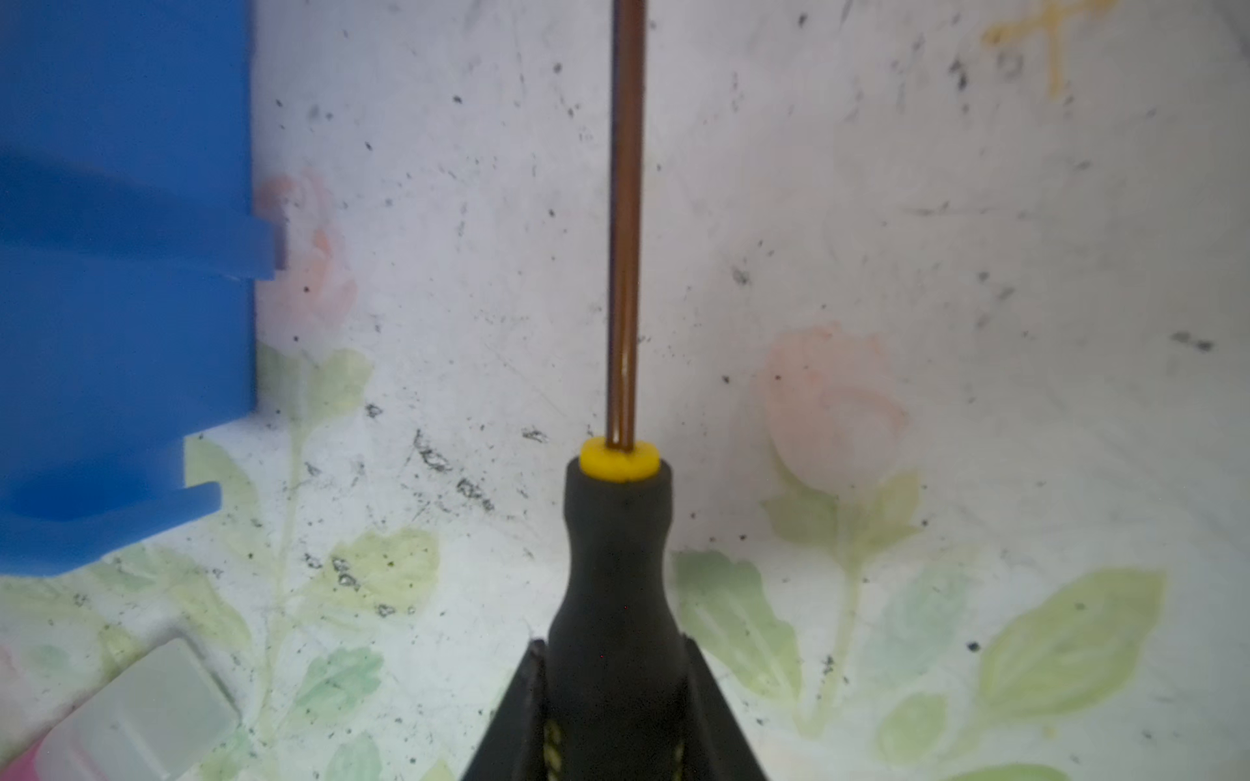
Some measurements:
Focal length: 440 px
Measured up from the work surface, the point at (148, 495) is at three centimetres.
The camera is twelve centimetres above the work surface.
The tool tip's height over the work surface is four centimetres.
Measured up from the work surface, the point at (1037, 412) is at zero centimetres.
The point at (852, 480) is zero centimetres above the work surface.
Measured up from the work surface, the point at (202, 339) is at two centimetres.
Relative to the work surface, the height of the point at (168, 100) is two centimetres.
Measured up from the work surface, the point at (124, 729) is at two centimetres.
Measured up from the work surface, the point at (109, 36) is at three centimetres.
